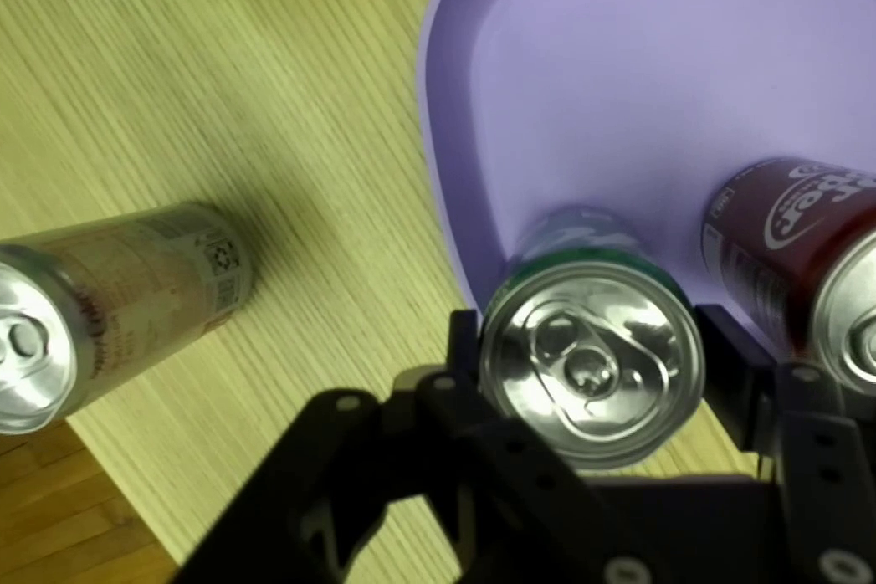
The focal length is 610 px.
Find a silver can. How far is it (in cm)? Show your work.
Pixel: (122, 304)
Edge pixels: (70, 226), (106, 393)
Apparent span = √((106 − 70)² + (393 − 226)²) = 171 px
Physical span ≈ 5.3 cm
Depth = focal length × physical span / apparent span = 610 × 5.3 / 171 = 18.9 cm
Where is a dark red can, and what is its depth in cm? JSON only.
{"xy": [863, 274], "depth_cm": 13.8}
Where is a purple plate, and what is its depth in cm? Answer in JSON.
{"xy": [670, 90], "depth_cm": 23.1}
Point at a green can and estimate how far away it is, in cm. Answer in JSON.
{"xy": [592, 366], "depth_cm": 15.4}
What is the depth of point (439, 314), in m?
0.27
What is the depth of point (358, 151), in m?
0.26
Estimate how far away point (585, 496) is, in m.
0.08
